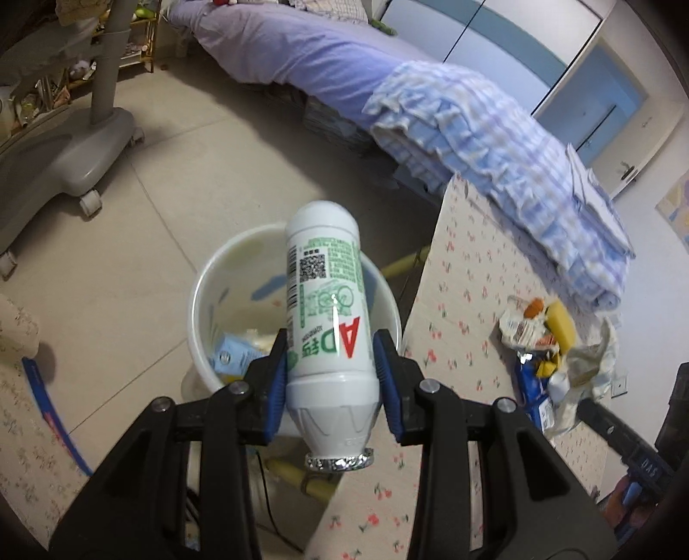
Estimate the offset from the camera to the white bottle in m, expressed along x right, y up, z backward.
Answer:
-0.002, -0.013, -0.093
